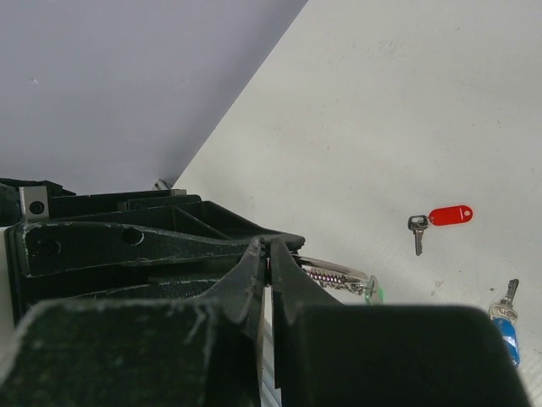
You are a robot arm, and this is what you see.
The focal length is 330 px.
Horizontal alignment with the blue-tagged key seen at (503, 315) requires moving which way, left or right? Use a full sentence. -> The blue-tagged key seen at (503, 315) is positioned to the gripper's right.
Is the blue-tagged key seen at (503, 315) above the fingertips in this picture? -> No.
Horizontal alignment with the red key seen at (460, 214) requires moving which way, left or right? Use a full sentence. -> The red key seen at (460, 214) is positioned to the gripper's right.
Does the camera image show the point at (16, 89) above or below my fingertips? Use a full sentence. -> In the camera image, the point at (16, 89) is above the fingertips.
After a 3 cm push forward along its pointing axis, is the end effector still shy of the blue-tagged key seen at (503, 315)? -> yes
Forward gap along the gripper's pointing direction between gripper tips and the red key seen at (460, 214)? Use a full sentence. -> Ignoring sideways offset, the red key seen at (460, 214) is ahead of the fingertips along the gripper's pointing direction by 16.7 cm.
